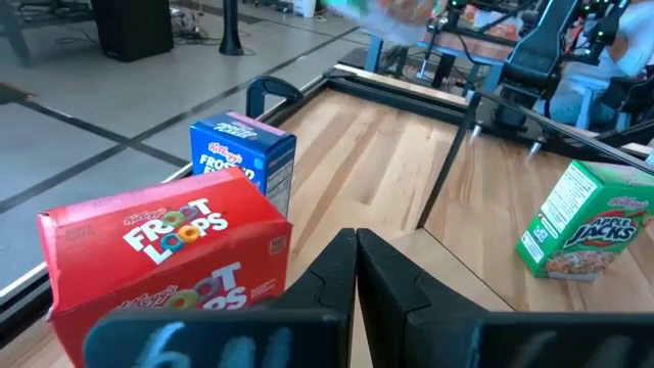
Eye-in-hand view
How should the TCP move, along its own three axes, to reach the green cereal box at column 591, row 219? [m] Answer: 0.229 metres right, then 0.074 metres down, then 0.177 metres forward
